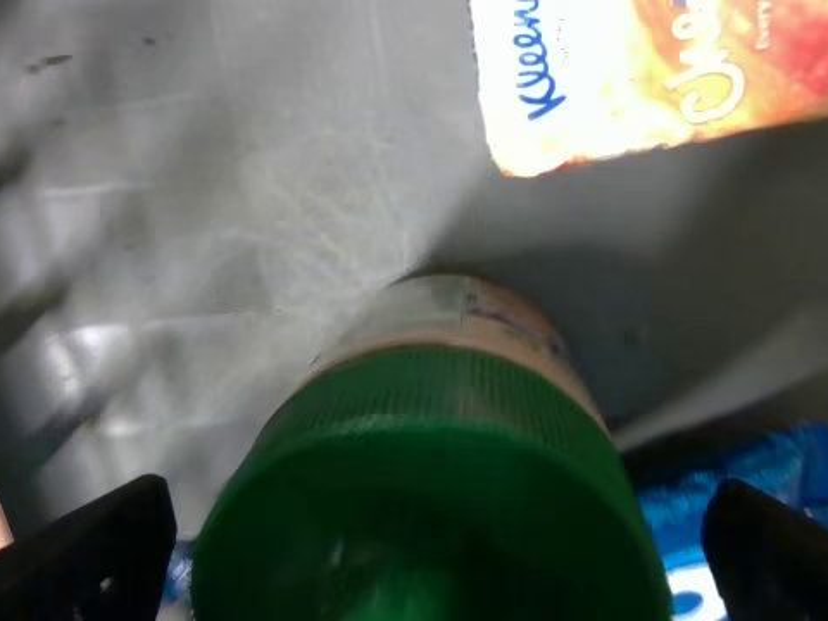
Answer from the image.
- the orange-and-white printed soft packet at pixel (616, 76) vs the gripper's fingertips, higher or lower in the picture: higher
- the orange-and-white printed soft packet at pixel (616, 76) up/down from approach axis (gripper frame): up 6.6 cm
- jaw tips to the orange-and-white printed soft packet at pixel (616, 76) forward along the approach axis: 4.3 cm
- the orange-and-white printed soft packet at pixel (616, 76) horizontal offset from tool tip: right 3.5 cm
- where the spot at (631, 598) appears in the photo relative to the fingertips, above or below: below
